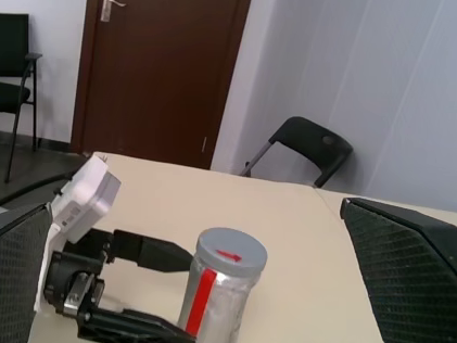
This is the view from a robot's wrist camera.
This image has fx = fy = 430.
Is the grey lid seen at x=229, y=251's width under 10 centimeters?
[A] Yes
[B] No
A

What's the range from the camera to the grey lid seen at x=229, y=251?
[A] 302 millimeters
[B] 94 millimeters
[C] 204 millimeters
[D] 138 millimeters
A

